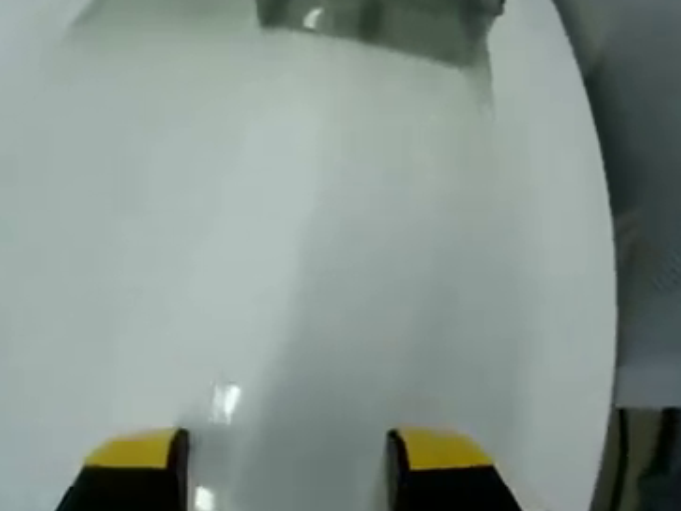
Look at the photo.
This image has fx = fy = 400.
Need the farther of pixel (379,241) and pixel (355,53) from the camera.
pixel (355,53)
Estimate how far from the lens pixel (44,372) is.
11.5 centimeters
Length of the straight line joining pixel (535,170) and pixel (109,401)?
20.5 centimeters
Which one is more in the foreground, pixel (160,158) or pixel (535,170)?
pixel (160,158)
